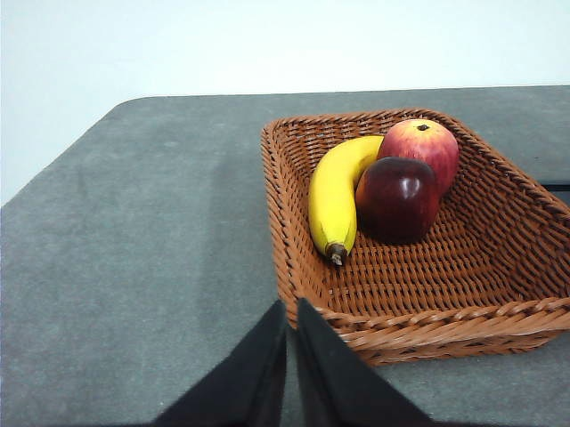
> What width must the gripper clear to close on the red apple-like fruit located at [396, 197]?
Around 2.4 inches
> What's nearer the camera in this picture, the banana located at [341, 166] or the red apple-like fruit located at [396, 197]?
The red apple-like fruit
